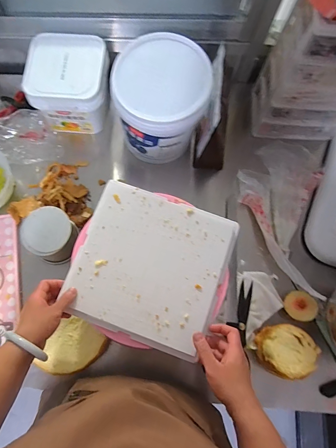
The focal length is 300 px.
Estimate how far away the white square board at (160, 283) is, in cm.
54.6
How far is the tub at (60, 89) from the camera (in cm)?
70.5
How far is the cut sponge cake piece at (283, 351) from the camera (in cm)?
59.6
